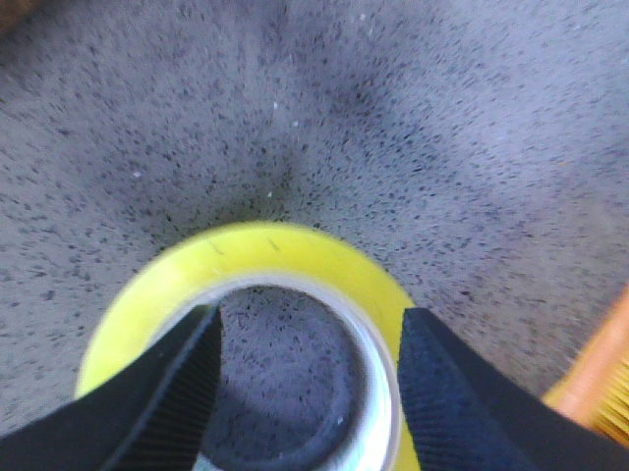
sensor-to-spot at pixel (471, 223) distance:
224 mm
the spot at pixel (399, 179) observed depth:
224 mm
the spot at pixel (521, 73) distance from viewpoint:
242 mm
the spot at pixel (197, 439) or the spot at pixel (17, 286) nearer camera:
the spot at pixel (197, 439)
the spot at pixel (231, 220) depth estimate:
210 mm
